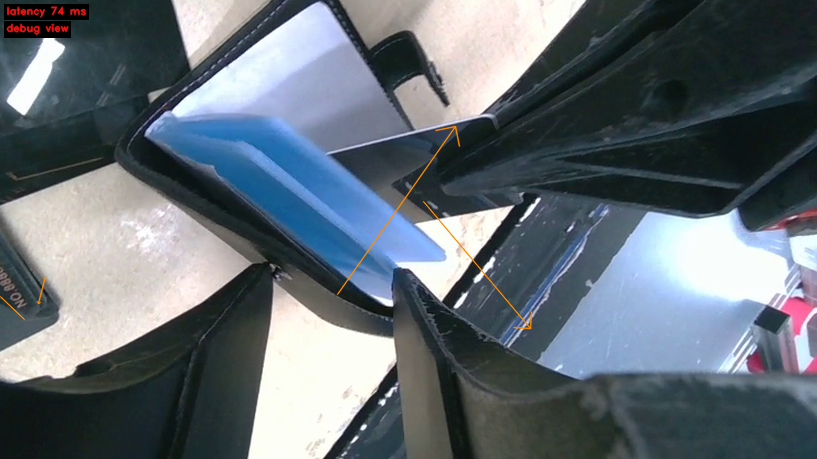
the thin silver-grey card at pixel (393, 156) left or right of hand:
Right.
